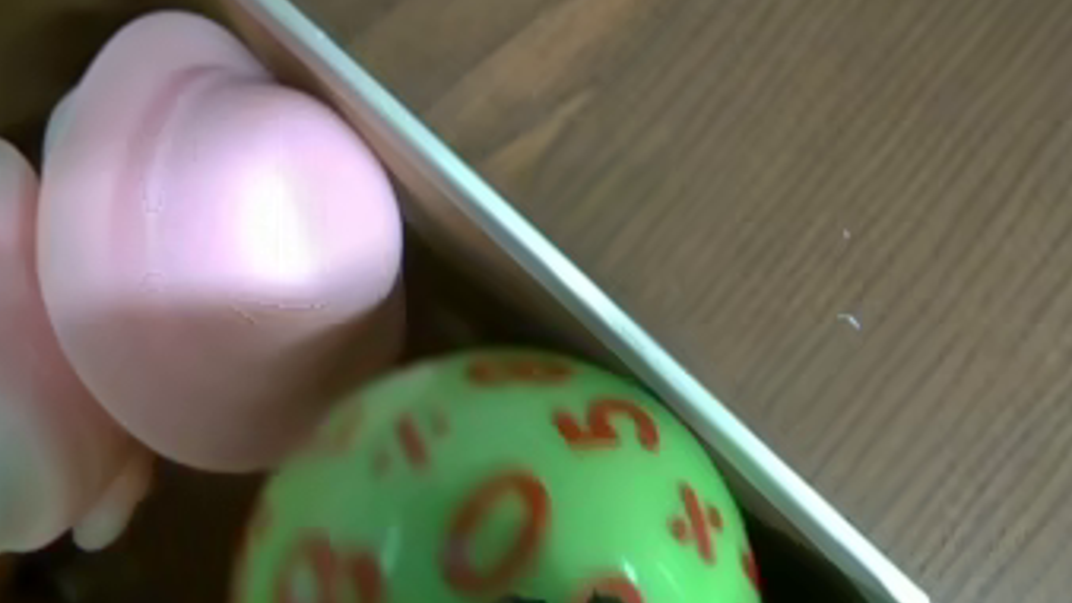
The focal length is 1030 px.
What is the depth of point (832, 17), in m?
0.246
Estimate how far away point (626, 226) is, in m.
0.232
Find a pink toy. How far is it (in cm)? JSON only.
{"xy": [220, 236], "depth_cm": 13.3}
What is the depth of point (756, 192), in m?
0.235
